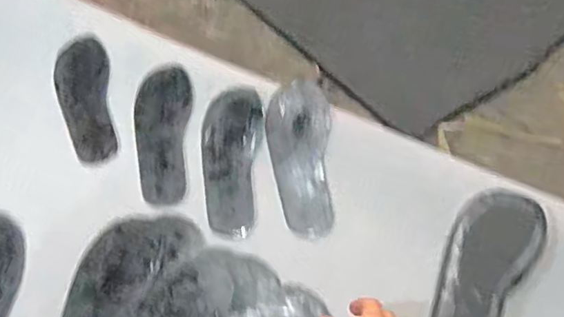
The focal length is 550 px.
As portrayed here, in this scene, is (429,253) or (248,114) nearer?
(429,253)

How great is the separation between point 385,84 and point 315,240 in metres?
0.315

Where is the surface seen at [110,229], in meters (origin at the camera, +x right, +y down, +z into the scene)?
(-0.227, 0.094, 0.707)

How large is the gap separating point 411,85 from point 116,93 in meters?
0.466

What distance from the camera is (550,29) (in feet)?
3.083

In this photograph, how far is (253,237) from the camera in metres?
0.735

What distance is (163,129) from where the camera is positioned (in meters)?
0.802

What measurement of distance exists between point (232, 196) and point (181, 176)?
77 millimetres

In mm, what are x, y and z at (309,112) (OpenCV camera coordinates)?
(37, -67, 802)

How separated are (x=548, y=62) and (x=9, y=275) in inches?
34.07

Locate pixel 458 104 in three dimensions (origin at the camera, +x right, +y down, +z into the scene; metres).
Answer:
(0.260, -0.084, 0.879)

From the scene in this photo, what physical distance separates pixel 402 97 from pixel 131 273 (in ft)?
1.642

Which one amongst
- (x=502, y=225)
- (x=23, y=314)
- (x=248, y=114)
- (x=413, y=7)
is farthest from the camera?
(x=413, y=7)

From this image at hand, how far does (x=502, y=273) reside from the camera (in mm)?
704

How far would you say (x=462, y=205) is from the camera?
759 millimetres

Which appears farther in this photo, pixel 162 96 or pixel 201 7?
pixel 201 7

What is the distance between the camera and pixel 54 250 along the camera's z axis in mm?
687

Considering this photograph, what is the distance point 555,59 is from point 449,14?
0.185 m

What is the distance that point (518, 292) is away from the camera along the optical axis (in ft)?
2.320

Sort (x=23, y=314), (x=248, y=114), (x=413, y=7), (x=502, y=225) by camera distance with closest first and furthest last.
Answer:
(x=23, y=314), (x=502, y=225), (x=248, y=114), (x=413, y=7)

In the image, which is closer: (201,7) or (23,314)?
(23,314)

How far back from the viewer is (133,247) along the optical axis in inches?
27.24

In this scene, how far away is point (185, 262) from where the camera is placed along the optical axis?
2.286ft
